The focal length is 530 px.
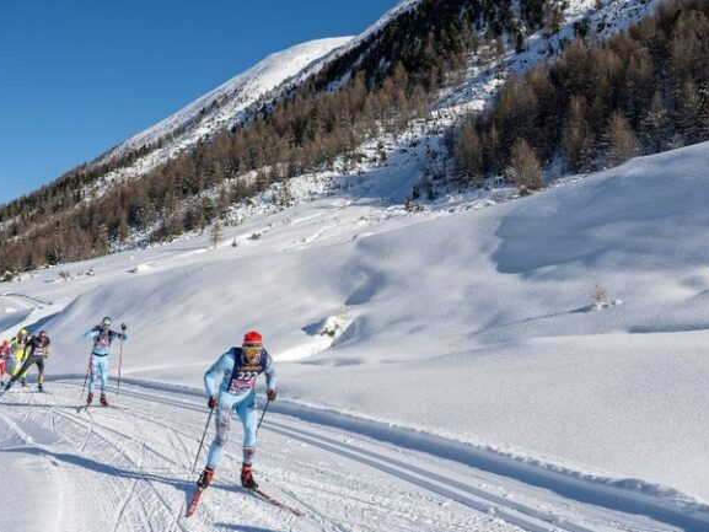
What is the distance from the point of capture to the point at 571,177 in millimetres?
38971

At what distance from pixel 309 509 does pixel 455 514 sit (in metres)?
1.46

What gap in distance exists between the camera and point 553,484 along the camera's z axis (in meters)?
5.75

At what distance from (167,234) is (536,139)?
47277 millimetres

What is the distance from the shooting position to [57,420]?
987 cm

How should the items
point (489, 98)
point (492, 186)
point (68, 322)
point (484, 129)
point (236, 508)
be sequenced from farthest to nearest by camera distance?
point (489, 98)
point (484, 129)
point (492, 186)
point (68, 322)
point (236, 508)

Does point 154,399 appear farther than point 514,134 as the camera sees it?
No

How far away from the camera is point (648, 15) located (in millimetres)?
61358

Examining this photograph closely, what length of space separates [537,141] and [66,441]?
46.8 m

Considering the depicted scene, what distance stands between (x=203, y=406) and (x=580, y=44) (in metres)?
59.1

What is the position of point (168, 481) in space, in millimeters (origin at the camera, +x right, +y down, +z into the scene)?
(-2273, 2630, 6315)

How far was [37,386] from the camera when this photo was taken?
49.5ft

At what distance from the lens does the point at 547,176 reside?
4257 centimetres

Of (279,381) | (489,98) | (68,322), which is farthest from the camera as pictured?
(489,98)

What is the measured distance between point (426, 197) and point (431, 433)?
4138cm

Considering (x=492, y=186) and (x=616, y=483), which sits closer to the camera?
(x=616, y=483)

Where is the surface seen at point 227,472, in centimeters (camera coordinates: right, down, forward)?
(-162, 264, 665)

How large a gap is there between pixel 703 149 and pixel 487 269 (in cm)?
735

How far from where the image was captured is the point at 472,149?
48.1 metres

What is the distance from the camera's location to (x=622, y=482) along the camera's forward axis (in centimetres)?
546

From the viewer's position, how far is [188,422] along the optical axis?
31.5 ft

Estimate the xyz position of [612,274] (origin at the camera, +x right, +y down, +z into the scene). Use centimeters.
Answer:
(680, 23, 1442)
